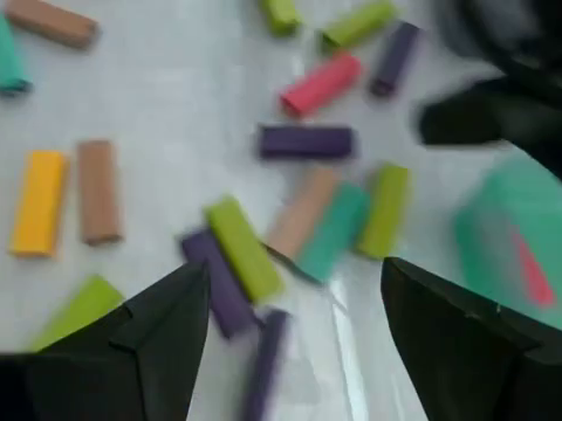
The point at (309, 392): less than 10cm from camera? No.
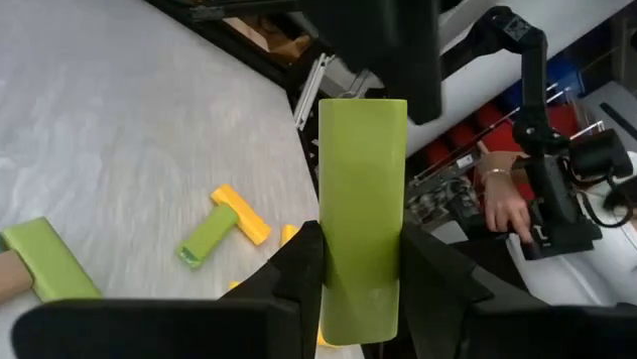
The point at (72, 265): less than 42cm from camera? Yes.
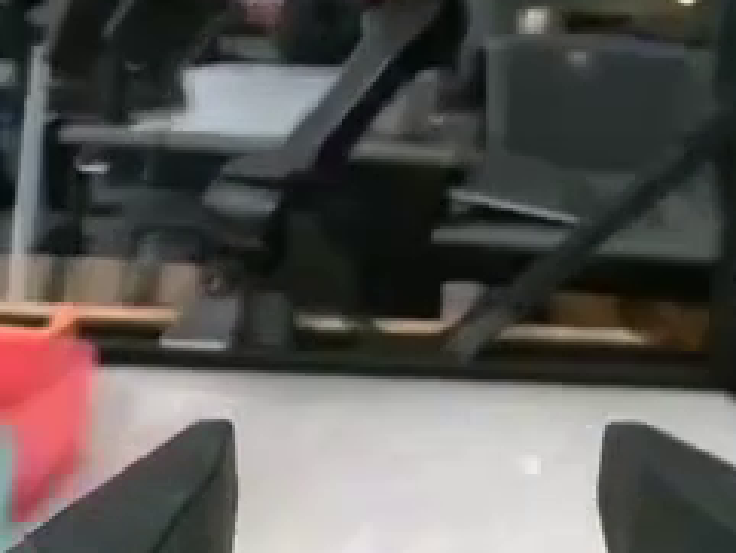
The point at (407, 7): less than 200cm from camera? Yes.
